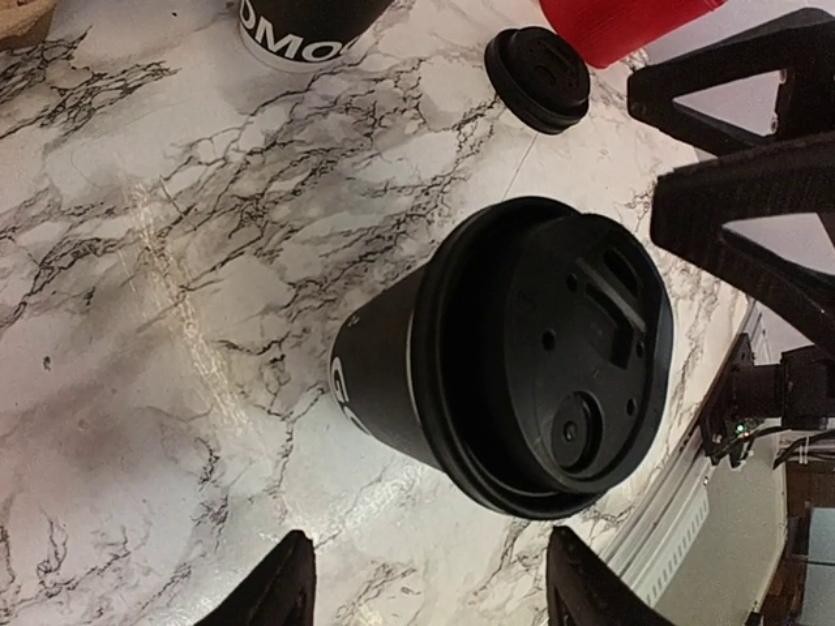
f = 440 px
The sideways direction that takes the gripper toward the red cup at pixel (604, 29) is right.
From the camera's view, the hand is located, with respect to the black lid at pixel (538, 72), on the left.
